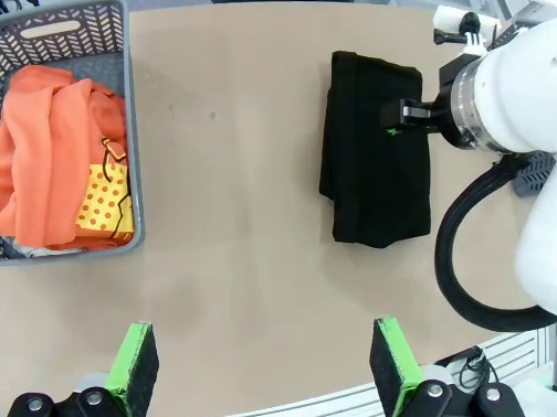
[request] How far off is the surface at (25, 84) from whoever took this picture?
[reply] approximately 423 mm
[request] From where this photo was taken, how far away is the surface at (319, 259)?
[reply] approximately 540 mm
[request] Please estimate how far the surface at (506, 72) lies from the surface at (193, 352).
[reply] approximately 464 mm
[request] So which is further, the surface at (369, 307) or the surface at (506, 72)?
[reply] the surface at (369, 307)
